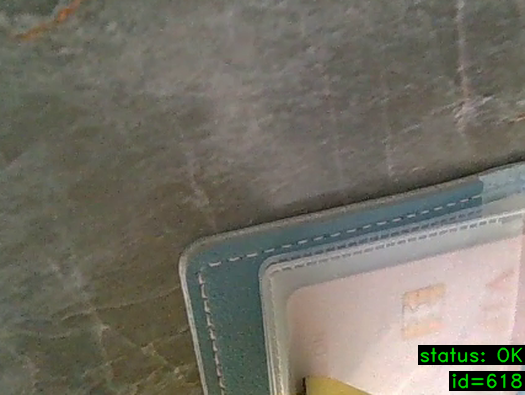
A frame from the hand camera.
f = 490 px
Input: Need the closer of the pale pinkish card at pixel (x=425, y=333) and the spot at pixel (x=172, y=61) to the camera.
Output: the spot at pixel (x=172, y=61)
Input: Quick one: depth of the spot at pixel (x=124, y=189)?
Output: around 71 millimetres
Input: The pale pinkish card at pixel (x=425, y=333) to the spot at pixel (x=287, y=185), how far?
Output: around 47 millimetres
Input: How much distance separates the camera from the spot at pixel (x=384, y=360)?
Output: around 97 millimetres
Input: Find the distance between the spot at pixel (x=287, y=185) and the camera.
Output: around 80 millimetres
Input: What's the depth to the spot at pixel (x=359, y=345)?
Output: around 94 millimetres
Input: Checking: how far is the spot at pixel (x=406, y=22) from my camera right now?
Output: around 76 millimetres
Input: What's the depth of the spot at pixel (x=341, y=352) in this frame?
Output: around 93 millimetres
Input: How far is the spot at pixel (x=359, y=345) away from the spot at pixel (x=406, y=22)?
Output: around 60 millimetres
